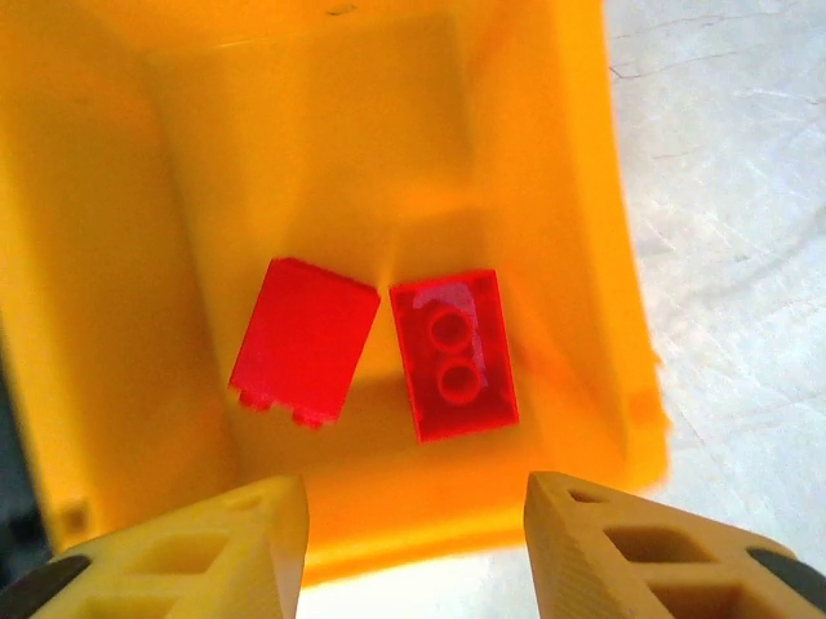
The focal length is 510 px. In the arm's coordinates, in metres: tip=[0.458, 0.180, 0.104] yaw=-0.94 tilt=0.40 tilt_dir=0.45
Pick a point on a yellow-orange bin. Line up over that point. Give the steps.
Yellow-orange bin: at (385, 142)
Where the gripper would land: (396, 397)
Error right in the image ≈ -0.003 m
Error up in the image ≈ 0.086 m
Image right, in the arm's axes = (cos(yaw), sin(yaw)) = (cos(-0.94), sin(-0.94)) = (0.590, -0.808)
Image up, in the arm's axes = (-sin(yaw), cos(yaw)) = (0.808, 0.590)
Move = error right * image right + error up * image up = -0.003 * (0.590, -0.808) + 0.086 * (0.808, 0.590) = (0.068, 0.053) m
Goal = tip + move = (0.458, 0.180) + (0.068, 0.053) = (0.526, 0.233) m
Length of the move = sqrt(0.068^2 + 0.053^2) = 0.086 m
Lined up already (within 0.02 m)? 0.086 >= 0.02, so no
